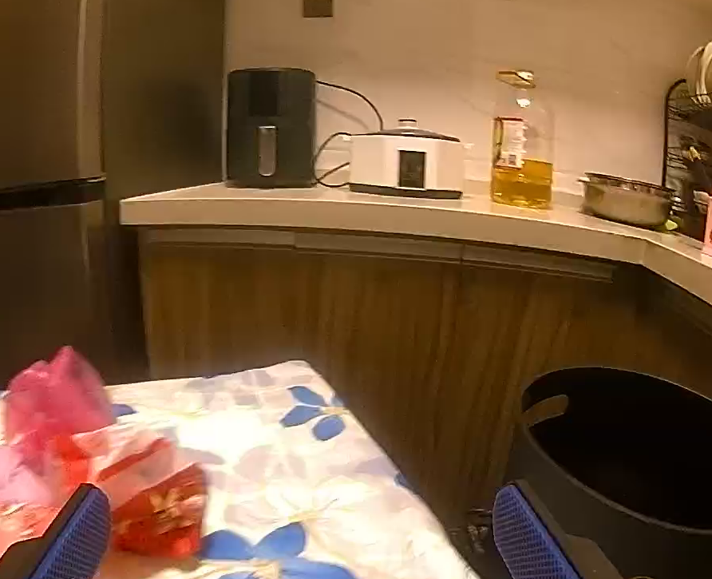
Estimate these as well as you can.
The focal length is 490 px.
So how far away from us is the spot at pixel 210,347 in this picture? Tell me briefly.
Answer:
Roughly 93.2 centimeters.
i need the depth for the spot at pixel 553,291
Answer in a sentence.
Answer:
The spot at pixel 553,291 sits about 83.5 centimeters away.
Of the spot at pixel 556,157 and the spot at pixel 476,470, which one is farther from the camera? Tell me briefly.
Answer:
The spot at pixel 556,157, I'd say.
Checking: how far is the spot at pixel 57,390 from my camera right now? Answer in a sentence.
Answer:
Its depth is about 26.9 centimeters.
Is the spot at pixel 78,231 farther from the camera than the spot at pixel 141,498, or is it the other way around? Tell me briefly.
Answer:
the spot at pixel 78,231
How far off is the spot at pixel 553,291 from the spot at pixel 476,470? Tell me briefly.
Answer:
About 39.6 centimeters apart.
